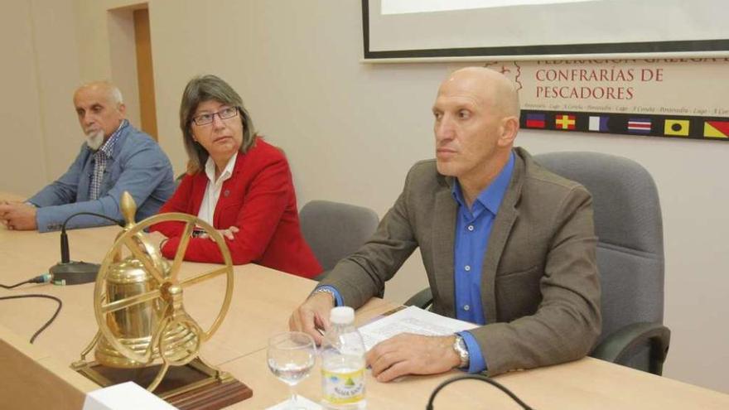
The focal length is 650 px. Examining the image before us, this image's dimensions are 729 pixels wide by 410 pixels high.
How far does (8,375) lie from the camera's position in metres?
1.07

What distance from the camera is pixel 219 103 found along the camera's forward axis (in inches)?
92.8

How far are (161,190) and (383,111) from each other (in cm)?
118

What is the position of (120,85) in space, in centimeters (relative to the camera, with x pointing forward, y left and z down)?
(541, 201, -99)

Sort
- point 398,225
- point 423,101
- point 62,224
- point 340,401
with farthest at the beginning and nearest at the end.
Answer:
1. point 423,101
2. point 62,224
3. point 398,225
4. point 340,401

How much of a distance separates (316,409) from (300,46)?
9.59 ft

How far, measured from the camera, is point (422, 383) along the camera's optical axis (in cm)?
129

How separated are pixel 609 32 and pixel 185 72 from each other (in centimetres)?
310

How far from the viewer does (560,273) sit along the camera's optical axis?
1.49m

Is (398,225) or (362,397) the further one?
(398,225)

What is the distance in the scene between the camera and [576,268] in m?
1.48

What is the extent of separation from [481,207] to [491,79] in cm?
32

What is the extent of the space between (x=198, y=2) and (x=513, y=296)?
3.55 meters

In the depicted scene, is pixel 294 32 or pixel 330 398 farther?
pixel 294 32

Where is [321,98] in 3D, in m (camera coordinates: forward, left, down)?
(3.72, 0.24, -0.60)

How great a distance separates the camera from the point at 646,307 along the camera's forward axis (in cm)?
165

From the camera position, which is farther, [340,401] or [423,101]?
[423,101]

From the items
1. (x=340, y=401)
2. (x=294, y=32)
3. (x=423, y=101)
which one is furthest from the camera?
(x=294, y=32)

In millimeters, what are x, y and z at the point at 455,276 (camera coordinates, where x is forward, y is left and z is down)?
(1733, -240, 189)

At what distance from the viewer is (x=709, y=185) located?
2389 millimetres

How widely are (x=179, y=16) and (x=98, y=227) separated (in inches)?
91.1

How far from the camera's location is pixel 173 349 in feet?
4.01

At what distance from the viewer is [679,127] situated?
2.41 meters
